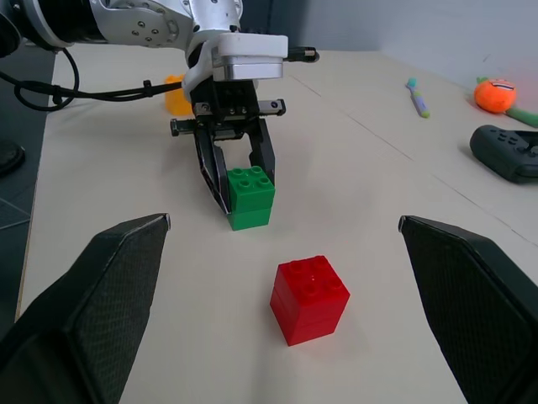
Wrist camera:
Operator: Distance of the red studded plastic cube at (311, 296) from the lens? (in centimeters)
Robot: The red studded plastic cube at (311, 296) has a depth from the camera of 17.6 cm.
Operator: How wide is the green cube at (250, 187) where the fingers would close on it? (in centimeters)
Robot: In reality, the green cube at (250, 187) is 3.4 cm wide.
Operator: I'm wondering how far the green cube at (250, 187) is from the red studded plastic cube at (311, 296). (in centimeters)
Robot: distance from the red studded plastic cube at (311, 296) to the green cube at (250, 187) is roughly 10.0 cm
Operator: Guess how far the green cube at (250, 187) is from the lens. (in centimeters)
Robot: The distance between the lens and the green cube at (250, 187) is 24.6 cm.
